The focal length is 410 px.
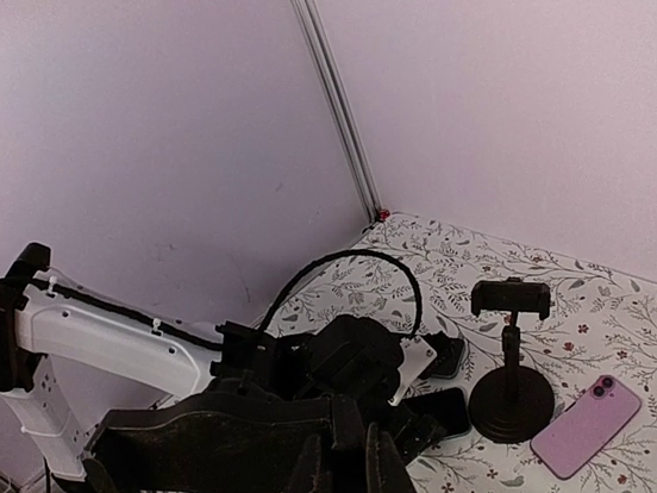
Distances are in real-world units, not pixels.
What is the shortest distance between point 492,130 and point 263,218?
0.462 meters

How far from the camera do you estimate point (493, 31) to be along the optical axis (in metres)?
0.498

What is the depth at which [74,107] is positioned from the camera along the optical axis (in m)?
0.526

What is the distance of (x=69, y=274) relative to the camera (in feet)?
1.918

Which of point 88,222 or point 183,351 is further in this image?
point 88,222

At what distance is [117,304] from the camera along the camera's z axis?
1.061ft

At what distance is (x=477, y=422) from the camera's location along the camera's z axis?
0.446 meters

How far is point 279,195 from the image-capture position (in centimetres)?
81.4

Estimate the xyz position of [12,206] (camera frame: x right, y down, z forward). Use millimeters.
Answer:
(-494, -60, 500)

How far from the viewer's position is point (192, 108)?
0.653 m

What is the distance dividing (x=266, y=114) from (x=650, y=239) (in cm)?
70.4

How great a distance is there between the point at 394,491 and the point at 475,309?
0.308 metres

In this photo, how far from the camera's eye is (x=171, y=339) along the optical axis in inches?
12.41

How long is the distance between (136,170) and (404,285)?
1.658 ft

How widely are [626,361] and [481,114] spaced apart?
1.436ft

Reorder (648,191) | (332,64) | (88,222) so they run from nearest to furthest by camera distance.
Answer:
(648,191) < (88,222) < (332,64)

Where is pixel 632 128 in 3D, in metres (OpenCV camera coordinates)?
(0.403, -0.157, 0.417)

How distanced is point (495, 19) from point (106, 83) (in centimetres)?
60.1

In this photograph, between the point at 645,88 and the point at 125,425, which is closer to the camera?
the point at 125,425

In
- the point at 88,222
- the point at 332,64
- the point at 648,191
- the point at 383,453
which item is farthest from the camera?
the point at 332,64

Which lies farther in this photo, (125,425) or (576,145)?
(576,145)

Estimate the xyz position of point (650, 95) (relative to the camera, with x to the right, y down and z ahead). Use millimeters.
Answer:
(404, -189, 373)

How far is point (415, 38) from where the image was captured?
0.606m
